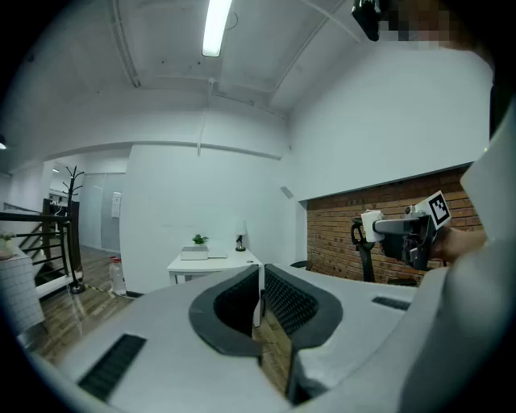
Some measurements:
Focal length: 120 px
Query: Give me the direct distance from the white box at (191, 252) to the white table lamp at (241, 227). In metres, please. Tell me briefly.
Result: Looks like 0.650 m.
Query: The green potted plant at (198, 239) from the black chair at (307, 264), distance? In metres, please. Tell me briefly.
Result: It comes to 1.318 m.
